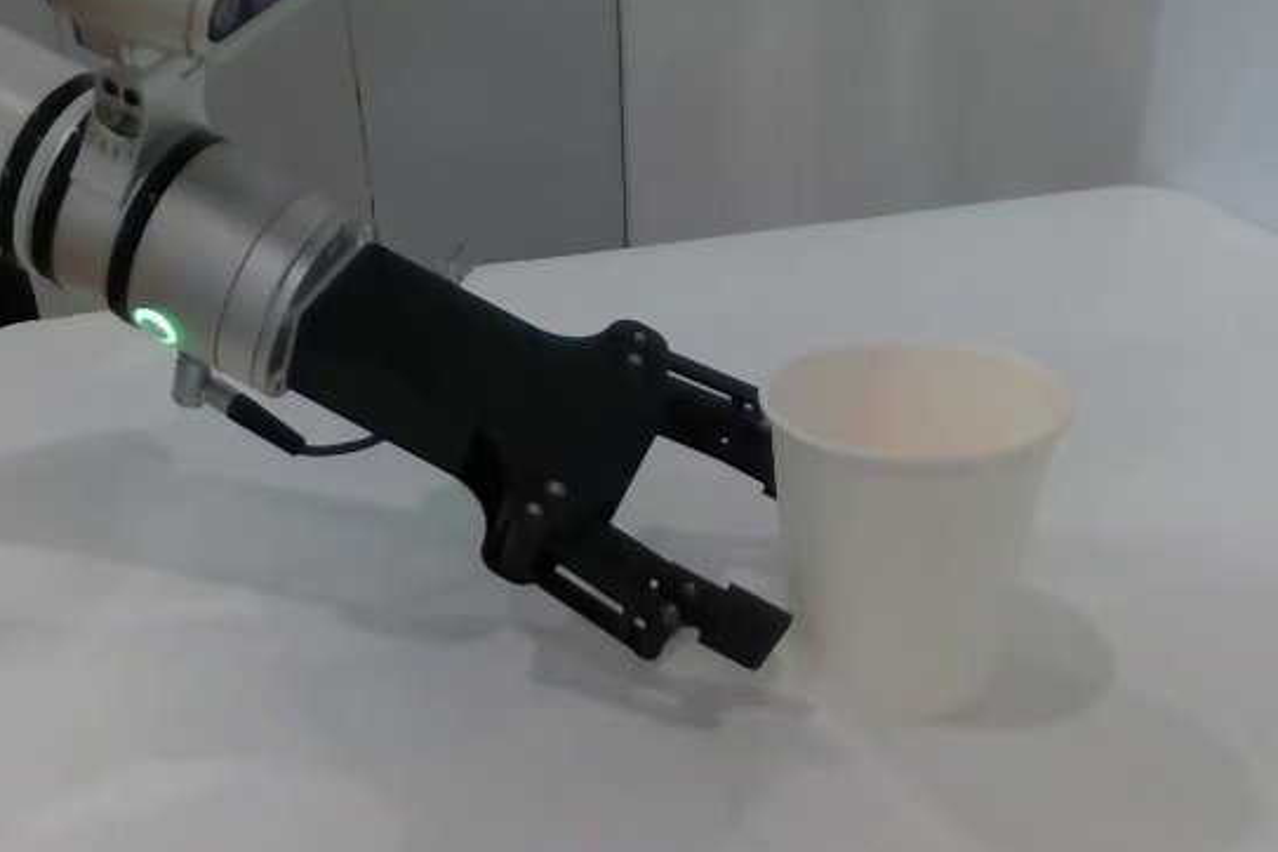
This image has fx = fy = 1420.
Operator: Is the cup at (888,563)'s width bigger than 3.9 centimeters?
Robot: yes
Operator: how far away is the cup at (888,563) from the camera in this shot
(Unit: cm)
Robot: 34.4 centimeters
